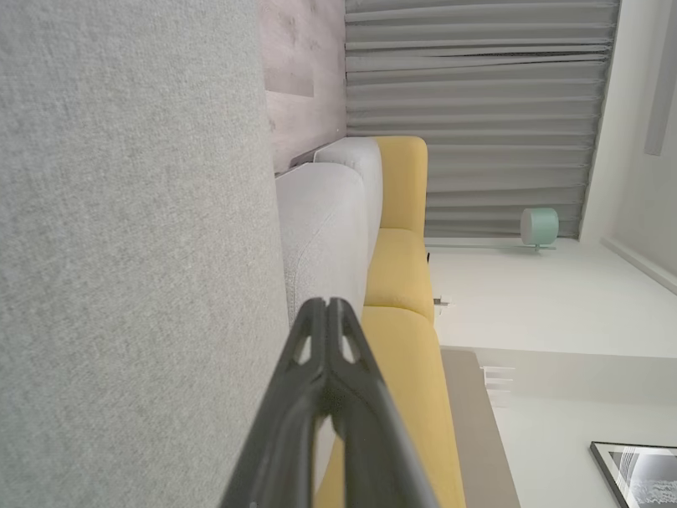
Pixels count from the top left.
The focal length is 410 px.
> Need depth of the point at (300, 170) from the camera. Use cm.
135.5
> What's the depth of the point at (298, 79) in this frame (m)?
1.892
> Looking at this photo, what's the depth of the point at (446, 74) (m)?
3.350
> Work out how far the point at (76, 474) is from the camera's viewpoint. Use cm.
12.9
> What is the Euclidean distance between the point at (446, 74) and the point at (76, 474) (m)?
3.680
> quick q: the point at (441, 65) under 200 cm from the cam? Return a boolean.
False
